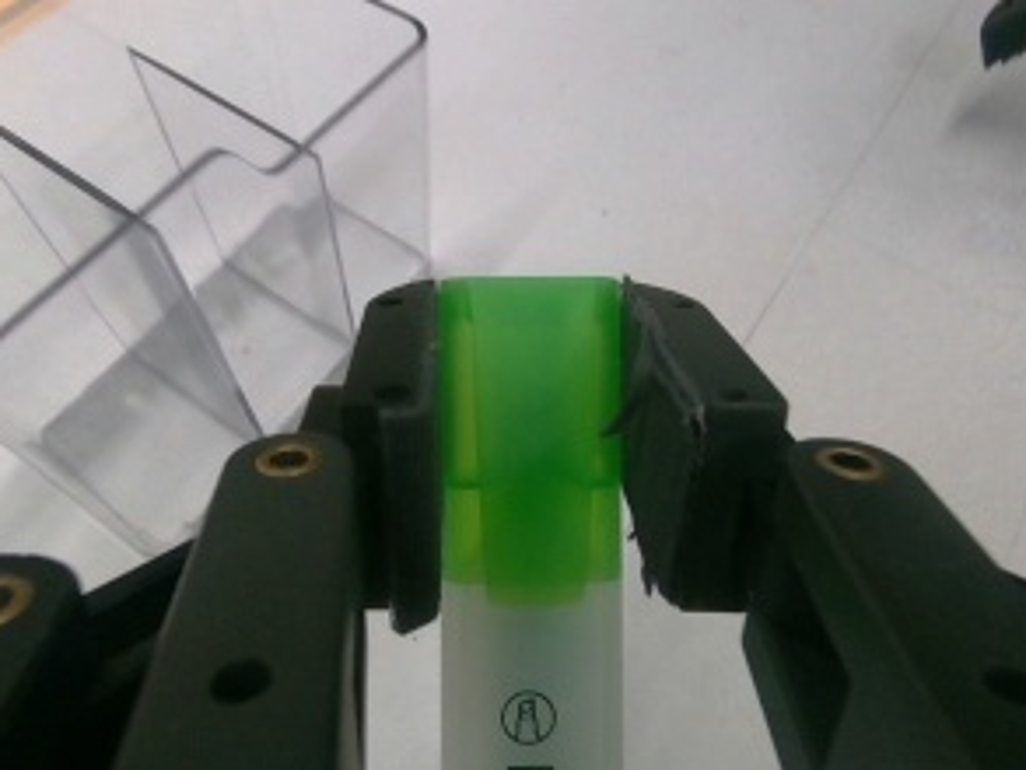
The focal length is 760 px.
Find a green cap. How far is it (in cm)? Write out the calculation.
Pixel: (530, 327)
Edges: (528, 278), (528, 600)
Apparent span = 600 - 278 = 322 px
Physical span: about 3.7 cm
Depth = focal length * physical span / apparent span = 760 * 3.7 / 322 = 8.7 cm
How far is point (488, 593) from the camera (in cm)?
8.7
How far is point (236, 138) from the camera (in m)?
0.194
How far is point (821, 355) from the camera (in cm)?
24.0
